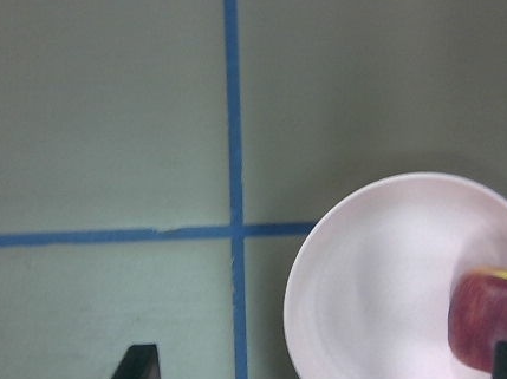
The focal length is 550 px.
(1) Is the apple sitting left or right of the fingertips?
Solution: right
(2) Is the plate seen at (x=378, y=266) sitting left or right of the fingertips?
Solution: right
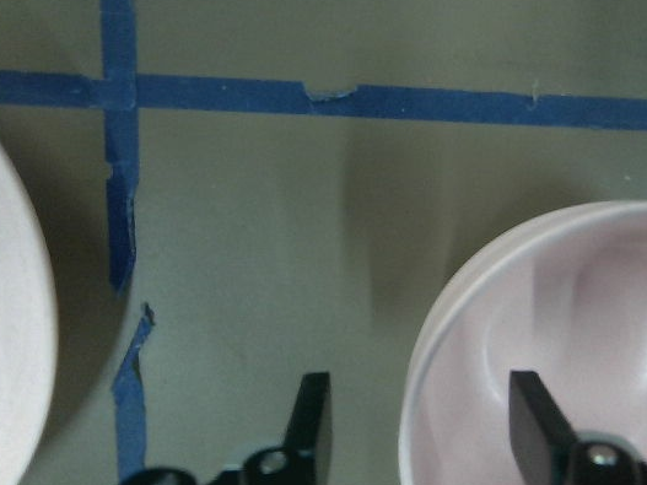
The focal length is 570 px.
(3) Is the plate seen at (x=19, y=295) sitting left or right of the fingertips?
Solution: left
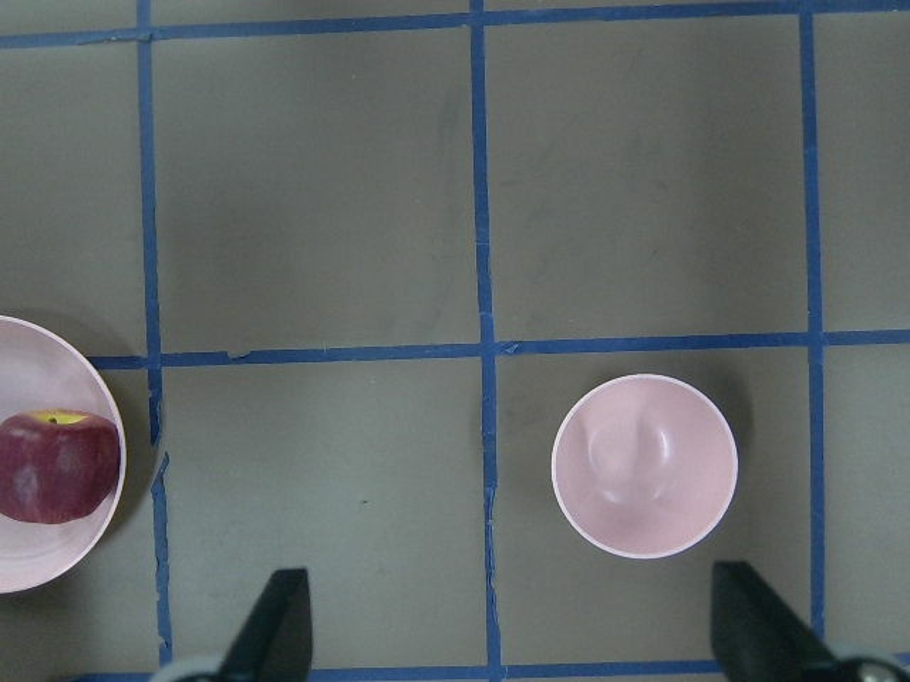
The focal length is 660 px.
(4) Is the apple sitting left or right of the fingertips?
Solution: left
